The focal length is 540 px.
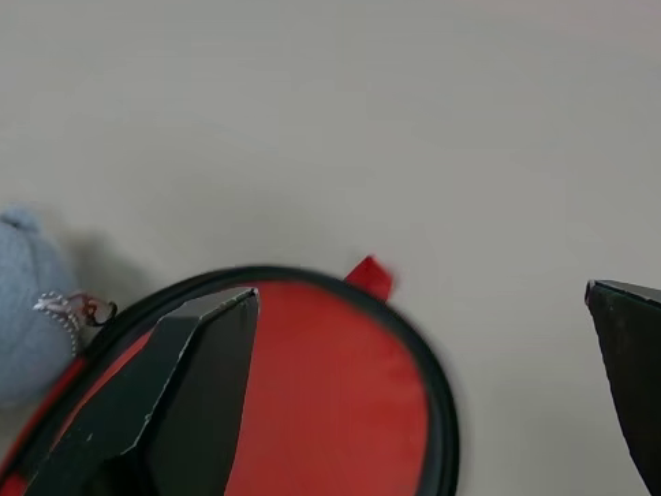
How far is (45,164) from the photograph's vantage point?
34.5cm

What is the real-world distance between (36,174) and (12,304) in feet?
0.485

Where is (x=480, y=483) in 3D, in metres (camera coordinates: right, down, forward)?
(0.059, 0.093, 0.209)

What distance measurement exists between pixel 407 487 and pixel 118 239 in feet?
0.651

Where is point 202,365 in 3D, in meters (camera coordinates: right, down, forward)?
(-0.017, 0.016, 0.075)

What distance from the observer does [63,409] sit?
227mm

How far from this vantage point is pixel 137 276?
28.3 cm

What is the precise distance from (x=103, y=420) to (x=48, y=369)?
193 millimetres

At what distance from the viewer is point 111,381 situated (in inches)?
2.71

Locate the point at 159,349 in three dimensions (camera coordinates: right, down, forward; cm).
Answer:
(-2.3, 1.4, 7.3)

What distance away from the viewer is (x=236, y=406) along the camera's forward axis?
0.090m

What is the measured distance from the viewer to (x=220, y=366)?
3.22 inches

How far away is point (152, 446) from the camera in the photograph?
62 millimetres

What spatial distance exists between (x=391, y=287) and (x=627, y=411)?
185 millimetres

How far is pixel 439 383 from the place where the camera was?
232mm

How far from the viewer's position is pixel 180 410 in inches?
2.67

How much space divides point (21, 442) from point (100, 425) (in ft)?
0.660
